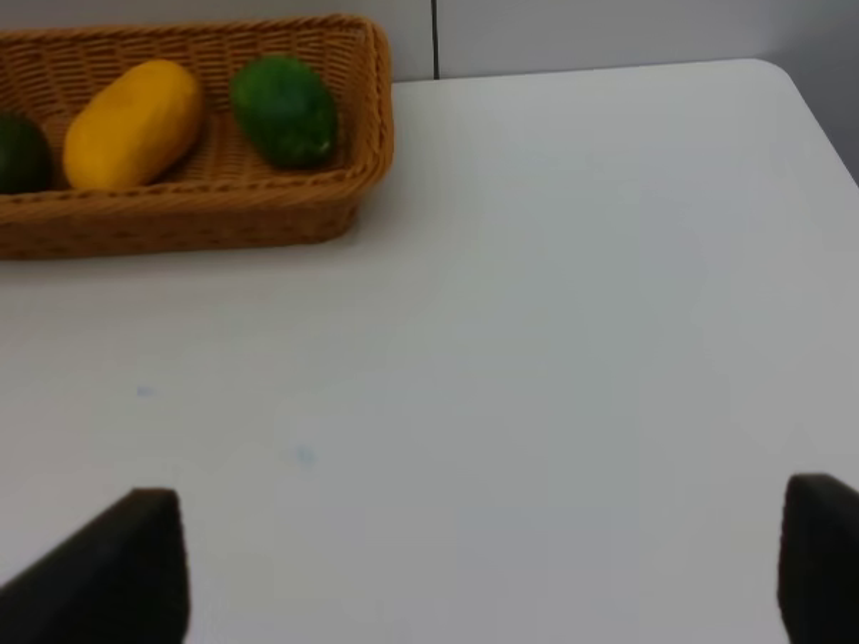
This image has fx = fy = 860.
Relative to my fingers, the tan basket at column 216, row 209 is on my left.
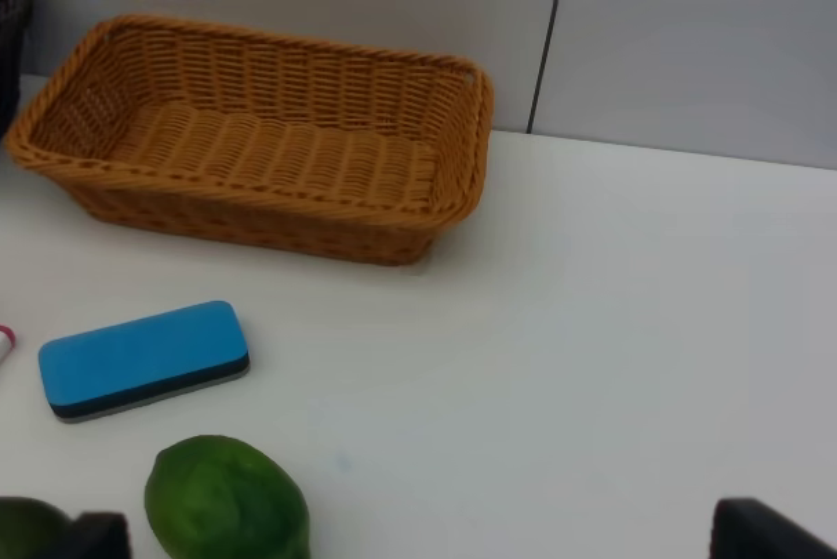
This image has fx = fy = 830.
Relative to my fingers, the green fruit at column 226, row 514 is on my left.
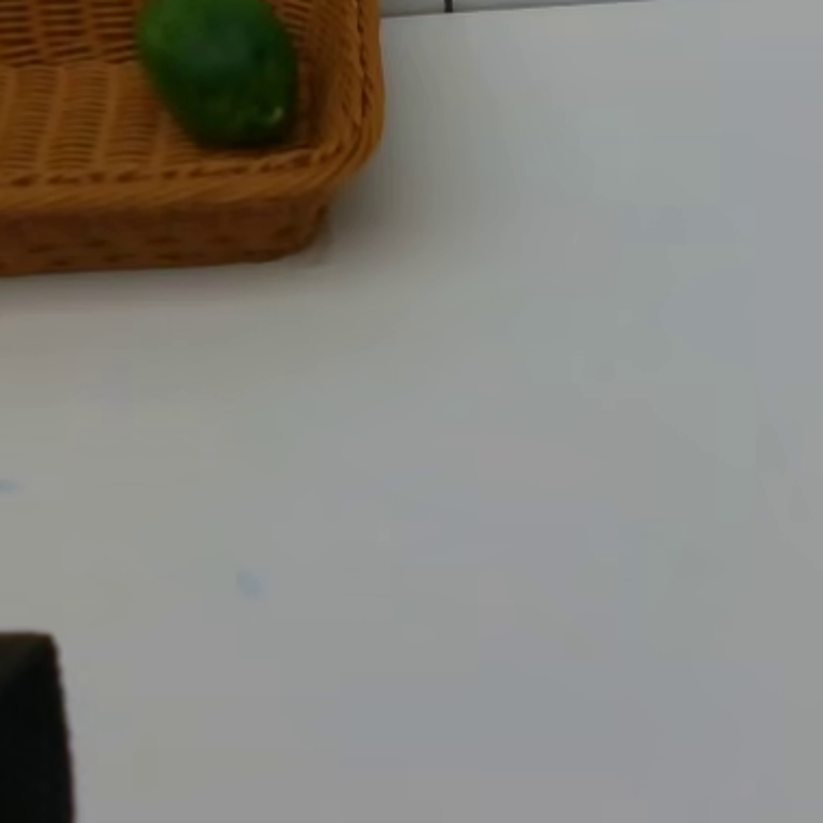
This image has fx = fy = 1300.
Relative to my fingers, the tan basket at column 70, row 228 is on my left.
